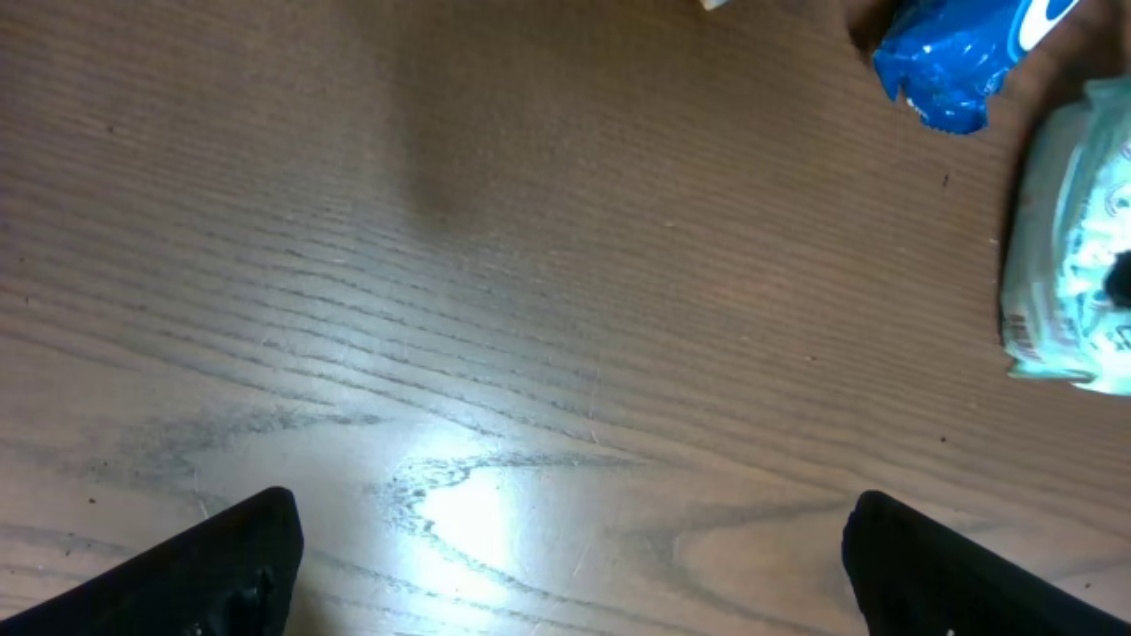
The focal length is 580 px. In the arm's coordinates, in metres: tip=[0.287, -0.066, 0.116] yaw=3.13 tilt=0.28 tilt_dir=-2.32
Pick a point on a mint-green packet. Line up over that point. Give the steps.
Mint-green packet: pixel (1066, 327)
Where the gripper would land: (503, 325)
Error right in the image ≈ 0.226 m
Error up in the image ≈ -0.003 m
Image right, in the arm's axes = (cos(yaw), sin(yaw)) = (cos(3.13), sin(3.13)) = (-1.000, 0.012)
Image up, in the arm's axes = (-sin(yaw), cos(yaw)) = (-0.012, -1.000)
Move = error right * image right + error up * image up = 0.226 * (-1.000, 0.012) + (-0.003) * (-0.012, -1.000) = (-0.226, 0.006) m
Goal = tip + move = (0.287, -0.066) + (-0.226, 0.006) = (0.061, -0.060) m
Length of the move = sqrt((-0.226)^2 + 0.006^2) = 0.226 m
Lined up before the move (within 0.02 m)? 0.226 >= 0.02, so no
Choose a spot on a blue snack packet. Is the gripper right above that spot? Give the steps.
Blue snack packet: pixel (956, 43)
Where the gripper would land: (503, 325)
Error right in the image ≈ 0.140 m
Error up in the image ≈ 0.097 m
Image right, in the arm's axes = (cos(yaw), sin(yaw)) = (cos(3.13), sin(3.13)) = (-1.000, 0.012)
Image up, in the arm's axes = (-sin(yaw), cos(yaw)) = (-0.012, -1.000)
Move = error right * image right + error up * image up = 0.140 * (-1.000, 0.012) + 0.097 * (-0.012, -1.000) = (-0.141, -0.095) m
Goal = tip + move = (0.287, -0.066) + (-0.141, -0.095) = (0.146, -0.161) m
Length of the move = sqrt((-0.141)^2 + (-0.095)^2) = 0.170 m
Lined up (within 0.02 m)? 0.170 >= 0.02, so no
